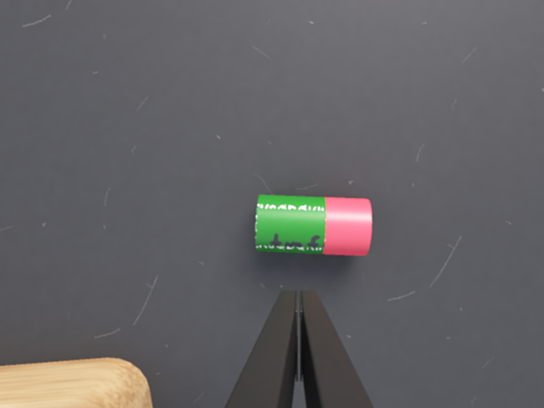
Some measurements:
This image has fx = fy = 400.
Q: How much up-down offset separates pixel (155, 162) from the TCP's approach line in the tool frame?
[1] 55 millimetres up
[2] 55 millimetres down
A: [1]
Q: Would you need to slide right to line up with pixel (155, 162)?
[1] Yes
[2] No
A: [2]
Q: Pixel (536, 260) on the left side of the tool?
[1] Yes
[2] No
A: [2]
Q: How far in front of the tool tip does the battery sit along the gripper's pointing direction, ignoring sideways offset?
[1] 156 millimetres
[2] 74 millimetres
[3] 36 millimetres
[4] 17 millimetres
A: [3]
Q: Measure the sideways offset of the battery from the jaws. Roughly is fine.
A: 6 millimetres to the right
Q: Which direction, left or right, aligns the end effector with pixel (426, 387)?
[1] left
[2] right
A: [2]
Q: Does the hand have to go higher or lower in its camera image to point at the battery?
[1] up
[2] down
A: [1]
Q: If the end effector travels 100 millimetres straight along where it's pointed, does it stop short of pixel (536, 260)?
[1] Yes
[2] No
A: [2]
